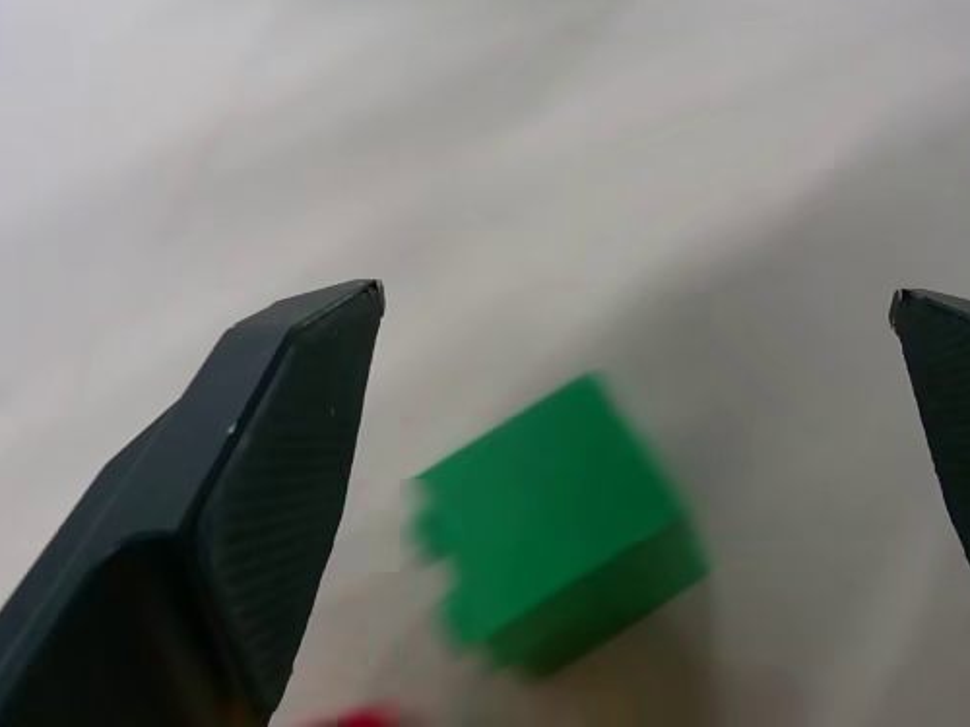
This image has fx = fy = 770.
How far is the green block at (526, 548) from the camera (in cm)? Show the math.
True size ≈ 3.6 cm
Opposite edges: (447, 597), (658, 469)
Size in the image = √((658 − 447)² + (597 − 469)²) = 247 px
Distance from the camera = focal length × true size ÷ size in the image = 770 × 3.6 ÷ 247 = 11.2 cm
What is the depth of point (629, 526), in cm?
11.2
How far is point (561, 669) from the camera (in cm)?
12.9
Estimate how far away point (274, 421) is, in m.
0.07
